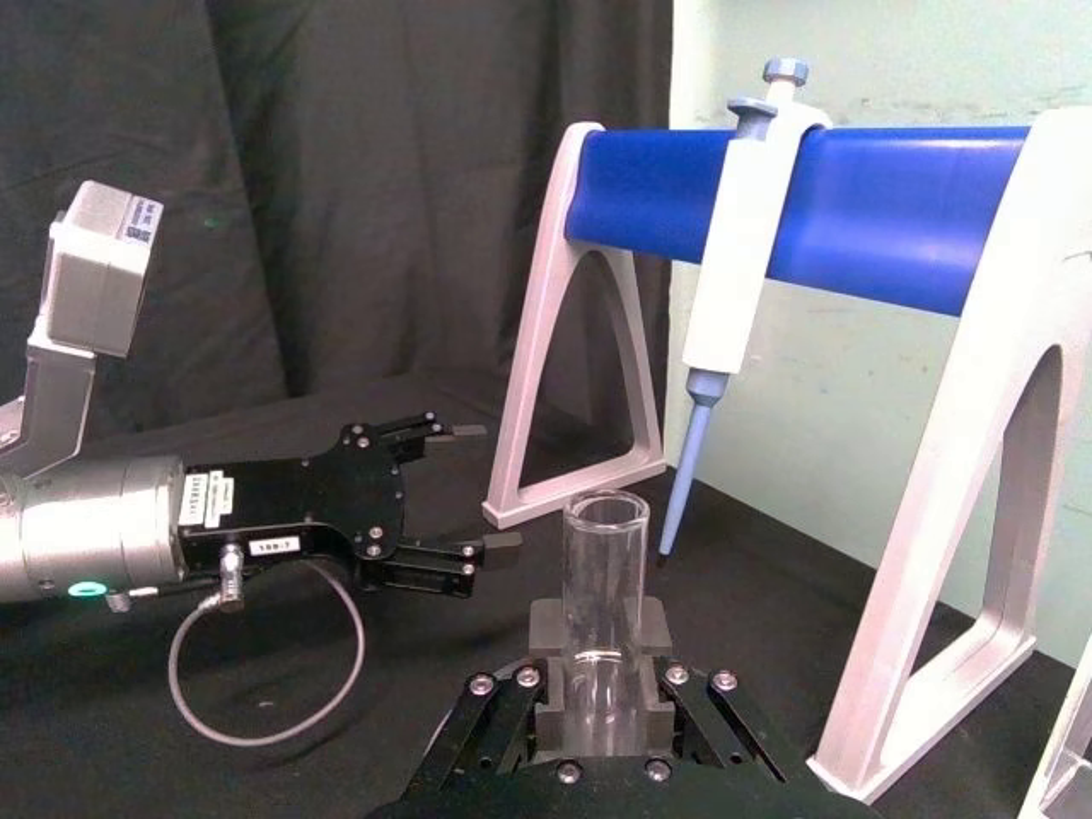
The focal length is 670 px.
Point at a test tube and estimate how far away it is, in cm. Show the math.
Position in the image: (598, 562)
Edge pixels: (565, 622), (638, 622)
Size in the image = 638 − 565 = 73 px
Actual size ≈ 1.5 cm
Distance = focal length × actual size / size in the image = 670 × 1.5 / 73 = 13.8 cm
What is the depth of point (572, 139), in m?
0.429
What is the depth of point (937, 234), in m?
0.256
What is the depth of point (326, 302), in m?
0.720
